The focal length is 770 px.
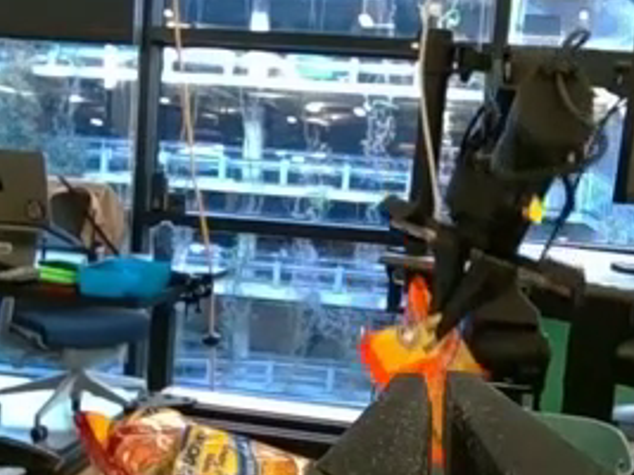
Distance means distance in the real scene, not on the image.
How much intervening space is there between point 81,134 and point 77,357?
0.997m

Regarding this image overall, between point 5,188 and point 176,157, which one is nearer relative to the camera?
point 5,188

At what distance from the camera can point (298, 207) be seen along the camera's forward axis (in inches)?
135.59

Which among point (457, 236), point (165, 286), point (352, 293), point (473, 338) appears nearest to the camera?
point (457, 236)

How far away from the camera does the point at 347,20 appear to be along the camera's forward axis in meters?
3.335

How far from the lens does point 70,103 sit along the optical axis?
11.570 feet

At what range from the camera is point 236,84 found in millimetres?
3435

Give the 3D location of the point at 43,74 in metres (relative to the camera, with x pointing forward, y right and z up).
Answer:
(3.527, -1.215, 0.724)

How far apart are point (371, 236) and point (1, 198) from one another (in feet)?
5.308

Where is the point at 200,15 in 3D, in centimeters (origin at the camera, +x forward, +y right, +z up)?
(341.9, -50.2, 96.5)

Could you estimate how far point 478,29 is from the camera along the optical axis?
3278 mm

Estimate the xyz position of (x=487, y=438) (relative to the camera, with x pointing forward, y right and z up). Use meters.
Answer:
(0.081, 0.019, -0.022)

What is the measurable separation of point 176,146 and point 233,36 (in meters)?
0.539

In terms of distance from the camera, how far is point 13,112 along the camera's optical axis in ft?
11.681

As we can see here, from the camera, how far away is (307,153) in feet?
11.225

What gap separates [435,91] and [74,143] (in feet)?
8.408

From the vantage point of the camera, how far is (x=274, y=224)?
345.0 centimetres

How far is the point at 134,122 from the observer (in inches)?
137.48

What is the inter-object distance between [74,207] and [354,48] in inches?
54.93

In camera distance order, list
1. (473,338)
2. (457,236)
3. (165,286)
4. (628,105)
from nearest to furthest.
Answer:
1. (457,236)
2. (473,338)
3. (628,105)
4. (165,286)

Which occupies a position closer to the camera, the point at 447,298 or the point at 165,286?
the point at 447,298

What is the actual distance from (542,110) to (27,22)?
338.1 cm

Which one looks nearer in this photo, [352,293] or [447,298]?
[447,298]
